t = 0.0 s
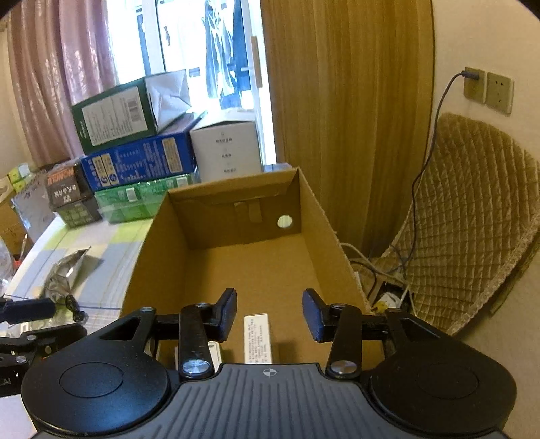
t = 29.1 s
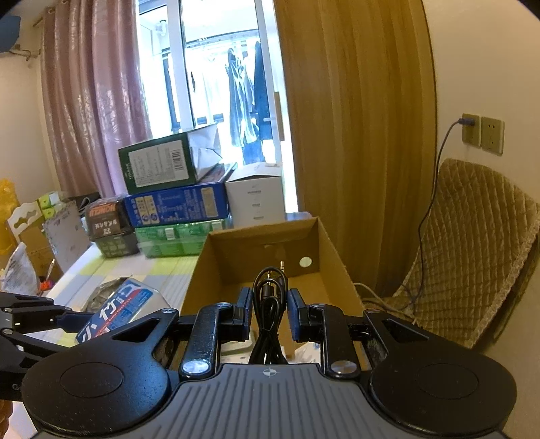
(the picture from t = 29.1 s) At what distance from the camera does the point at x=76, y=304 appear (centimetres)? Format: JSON {"result_cm": 49.6}
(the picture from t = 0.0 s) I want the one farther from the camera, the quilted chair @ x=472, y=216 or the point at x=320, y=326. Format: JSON {"result": "quilted chair @ x=472, y=216"}
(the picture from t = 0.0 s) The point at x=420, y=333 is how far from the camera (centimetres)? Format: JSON {"result_cm": 7.2}
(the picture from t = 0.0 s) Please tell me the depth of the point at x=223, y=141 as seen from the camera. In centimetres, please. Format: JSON {"result_cm": 46.3}
